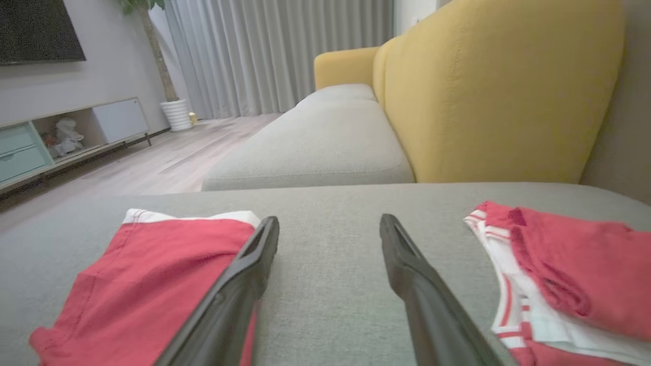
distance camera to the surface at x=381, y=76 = 1512 mm
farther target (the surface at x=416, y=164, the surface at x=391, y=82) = the surface at x=391, y=82
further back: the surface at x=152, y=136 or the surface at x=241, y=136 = the surface at x=152, y=136
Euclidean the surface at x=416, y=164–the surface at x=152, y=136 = 3435 mm
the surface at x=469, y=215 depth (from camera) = 281 mm
